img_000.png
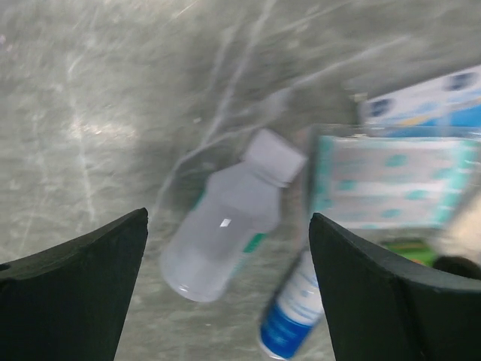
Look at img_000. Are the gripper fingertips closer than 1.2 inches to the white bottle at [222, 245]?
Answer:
yes
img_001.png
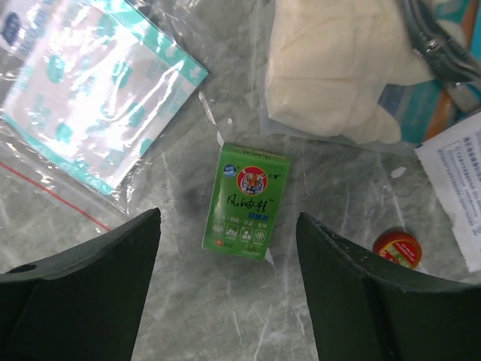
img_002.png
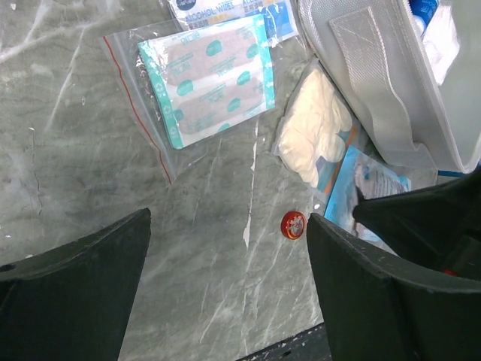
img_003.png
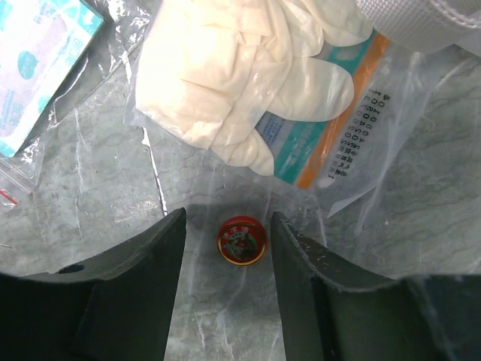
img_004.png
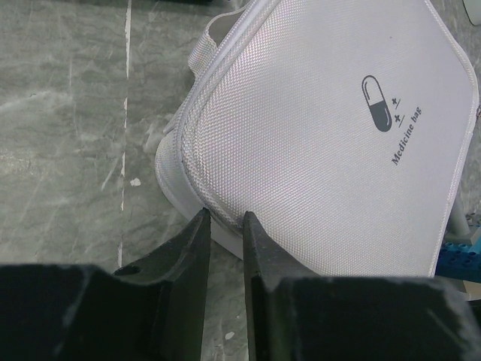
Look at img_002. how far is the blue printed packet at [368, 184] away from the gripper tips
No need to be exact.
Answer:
9 inches
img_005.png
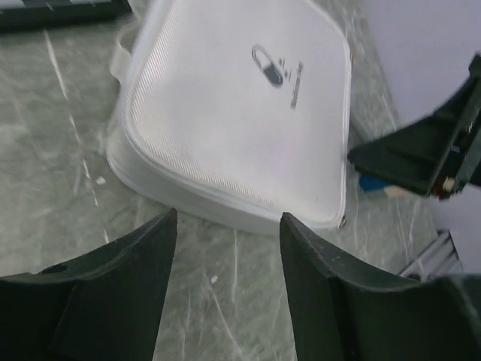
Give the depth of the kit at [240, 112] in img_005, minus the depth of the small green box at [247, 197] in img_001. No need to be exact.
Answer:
3 inches
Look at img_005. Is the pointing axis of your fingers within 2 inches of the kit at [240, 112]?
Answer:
yes
